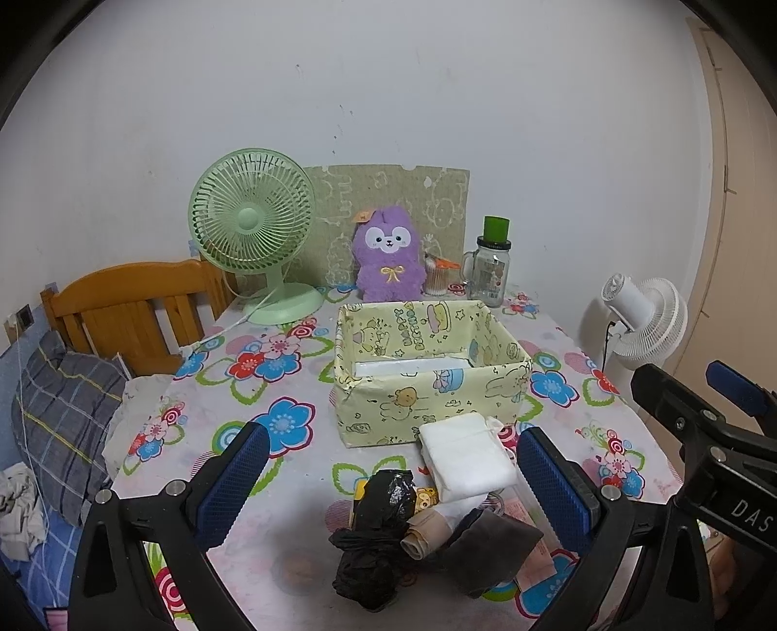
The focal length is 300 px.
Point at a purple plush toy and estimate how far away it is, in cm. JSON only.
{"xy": [389, 259], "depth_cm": 56.3}
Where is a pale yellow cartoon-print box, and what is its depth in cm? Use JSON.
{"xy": [427, 389], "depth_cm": 26.1}
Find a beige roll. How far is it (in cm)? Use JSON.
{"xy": [423, 534], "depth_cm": 17.8}
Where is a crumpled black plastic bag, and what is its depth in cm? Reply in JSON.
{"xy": [374, 534], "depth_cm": 18.1}
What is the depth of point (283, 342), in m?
0.48
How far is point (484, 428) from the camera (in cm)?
26.6
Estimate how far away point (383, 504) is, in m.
0.20
